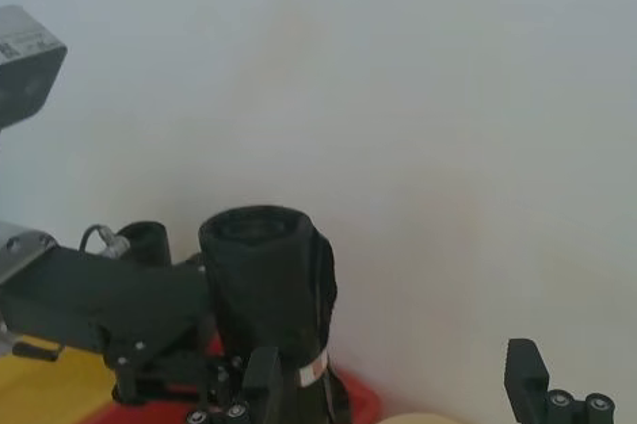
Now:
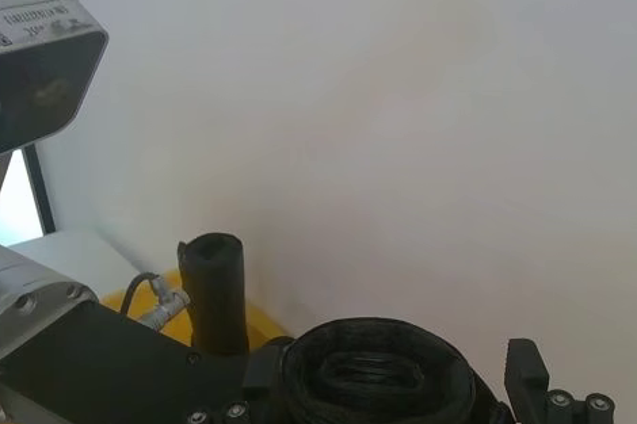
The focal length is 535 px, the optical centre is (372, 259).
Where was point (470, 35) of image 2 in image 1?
[319, 38]
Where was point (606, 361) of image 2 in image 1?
[446, 261]
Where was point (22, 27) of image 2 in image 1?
[23, 45]
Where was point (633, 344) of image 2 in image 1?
[460, 244]
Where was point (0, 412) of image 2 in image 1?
[2, 325]
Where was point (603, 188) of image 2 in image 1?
[421, 136]
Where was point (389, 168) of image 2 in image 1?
[276, 146]
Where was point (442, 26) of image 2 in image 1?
[298, 33]
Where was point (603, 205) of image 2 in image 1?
[423, 147]
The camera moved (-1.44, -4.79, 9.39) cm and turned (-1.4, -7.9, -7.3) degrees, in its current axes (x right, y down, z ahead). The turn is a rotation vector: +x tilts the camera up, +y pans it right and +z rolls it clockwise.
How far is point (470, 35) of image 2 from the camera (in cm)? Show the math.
In image 1: (319, 38)
Lens distortion: small
Corrected for the turn = (319, 38) rotated by (1.4, 7.9, 7.3) degrees = (422, 22)
Shift in x = 422 - 470 = -48 px
Pixels from centre = 422 - 372 = 50 px
Depth = (focal length · move right - pixels from centre · move ahead) / shift = (535 · (-1.44) - 50 · 9.39) / (-48) = (-770.4 - 469.5) / (-48) = -1239.9 / (-48) = 25.8 cm
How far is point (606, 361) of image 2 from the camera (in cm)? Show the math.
In image 1: (446, 261)
Lens distortion: small
Corrected for the turn = (446, 261) rotated by (1.4, 7.9, 7.3) degrees = (523, 262)
Shift in y = 262 - 361 = -99 px
Pixels from centre = 262 - 259 = 3 px
Depth = (focal length · move down - pixels from centre · move ahead) / shift = (535 · (-4.79) - 3 · 9.39) / (-99) = (-2562.65 - 28.17) / (-99) = -2590.82 / (-99) = 26.2 cm
